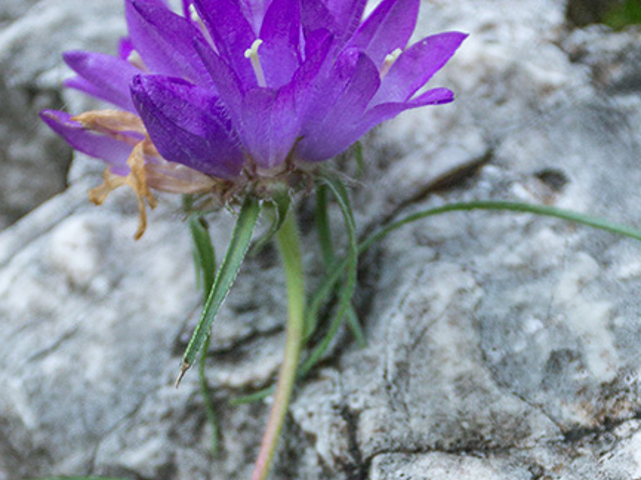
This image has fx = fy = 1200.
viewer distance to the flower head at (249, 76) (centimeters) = 14.3
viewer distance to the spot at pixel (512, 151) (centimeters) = 17.1
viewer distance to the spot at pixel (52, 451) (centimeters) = 17.9
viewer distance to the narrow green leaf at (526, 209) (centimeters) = 15.7
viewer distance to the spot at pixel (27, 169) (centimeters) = 20.7
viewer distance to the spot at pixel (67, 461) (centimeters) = 17.8
